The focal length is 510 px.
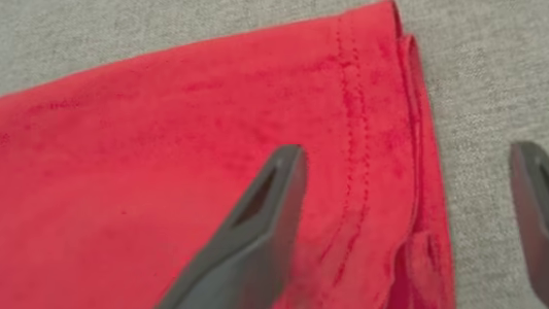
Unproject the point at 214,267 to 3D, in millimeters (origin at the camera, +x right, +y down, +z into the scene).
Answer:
(-8, 17, 81)

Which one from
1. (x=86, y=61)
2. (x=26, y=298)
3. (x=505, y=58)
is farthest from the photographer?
(x=86, y=61)

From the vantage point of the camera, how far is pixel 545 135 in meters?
0.123

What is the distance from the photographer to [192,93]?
165mm

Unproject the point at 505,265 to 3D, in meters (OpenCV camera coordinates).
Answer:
(0.055, 0.027, 0.117)

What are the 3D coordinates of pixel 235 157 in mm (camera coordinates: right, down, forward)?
(-11, 1, 153)

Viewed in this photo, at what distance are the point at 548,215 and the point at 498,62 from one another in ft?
0.233

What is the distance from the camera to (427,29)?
15.1cm

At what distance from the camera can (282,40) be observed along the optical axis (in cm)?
15.7

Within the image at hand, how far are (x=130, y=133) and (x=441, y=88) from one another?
0.097 m

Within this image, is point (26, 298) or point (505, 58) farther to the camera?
point (26, 298)

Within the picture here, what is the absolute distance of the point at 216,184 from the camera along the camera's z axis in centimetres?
15.1

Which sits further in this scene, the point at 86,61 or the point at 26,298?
the point at 86,61

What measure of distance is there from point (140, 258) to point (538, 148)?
4.23 inches

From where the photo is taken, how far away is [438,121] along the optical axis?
13.8 centimetres

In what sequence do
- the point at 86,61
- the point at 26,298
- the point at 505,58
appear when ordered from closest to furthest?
the point at 505,58 → the point at 26,298 → the point at 86,61

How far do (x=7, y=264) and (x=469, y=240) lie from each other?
5.25 inches

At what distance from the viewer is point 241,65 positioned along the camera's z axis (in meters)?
0.160

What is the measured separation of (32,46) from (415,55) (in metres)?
0.162

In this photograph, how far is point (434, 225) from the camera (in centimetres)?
12.3

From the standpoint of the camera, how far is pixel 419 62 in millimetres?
143

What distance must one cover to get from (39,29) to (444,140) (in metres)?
0.179
